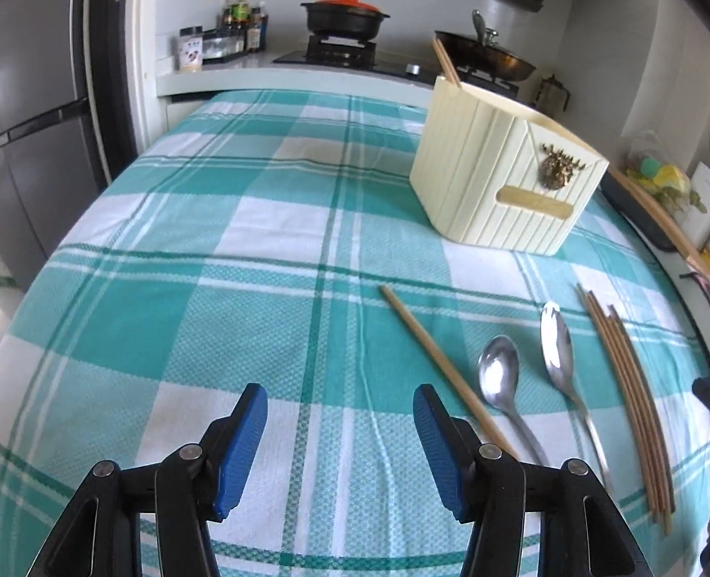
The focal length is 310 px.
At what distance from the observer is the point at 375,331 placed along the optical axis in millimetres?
186

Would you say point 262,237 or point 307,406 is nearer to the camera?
point 307,406

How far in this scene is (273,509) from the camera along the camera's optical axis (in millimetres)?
108

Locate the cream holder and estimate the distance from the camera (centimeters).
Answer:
(503, 177), 21.4 centimeters

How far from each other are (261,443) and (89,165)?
81.8 cm

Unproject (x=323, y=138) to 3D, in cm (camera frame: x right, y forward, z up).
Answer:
(-4.0, 38.2, 20.0)

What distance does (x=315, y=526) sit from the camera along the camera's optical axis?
0.347ft

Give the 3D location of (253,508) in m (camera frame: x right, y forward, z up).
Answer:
(-0.043, 0.106, -0.095)

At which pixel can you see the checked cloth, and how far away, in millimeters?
(188, 279), 187 millimeters

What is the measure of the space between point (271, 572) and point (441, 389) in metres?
0.13

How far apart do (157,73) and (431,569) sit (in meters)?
0.84

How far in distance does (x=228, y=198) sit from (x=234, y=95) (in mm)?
410

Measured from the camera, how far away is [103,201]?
232mm

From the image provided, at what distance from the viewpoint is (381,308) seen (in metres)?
0.20

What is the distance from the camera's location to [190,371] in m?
0.14

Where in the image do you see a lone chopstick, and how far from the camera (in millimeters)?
(447,362), 173 millimeters

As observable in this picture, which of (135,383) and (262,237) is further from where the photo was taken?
(262,237)

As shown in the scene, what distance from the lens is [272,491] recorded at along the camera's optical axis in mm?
114

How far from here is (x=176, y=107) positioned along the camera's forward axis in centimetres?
53.8
